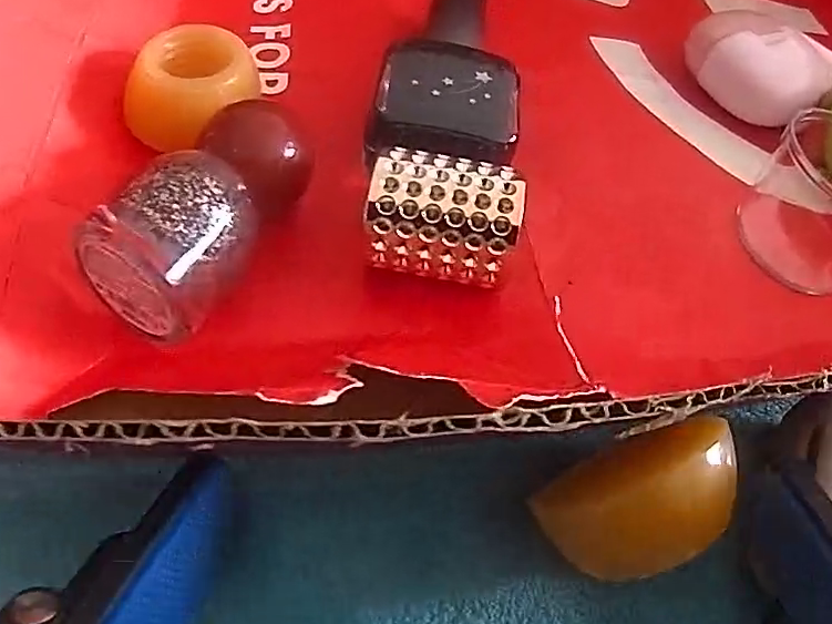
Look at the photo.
Input: Sorting the studded gold cylinder at (x=439, y=216) and the glitter jar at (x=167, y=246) by pixel x in descending order, which comes first, the studded gold cylinder at (x=439, y=216) or the glitter jar?
A) the glitter jar
B) the studded gold cylinder
Output: B) the studded gold cylinder
Input: After a quarter turn to the left, which edge would the glitter jar be closer to, the top or bottom?
A) bottom
B) top
Output: A) bottom
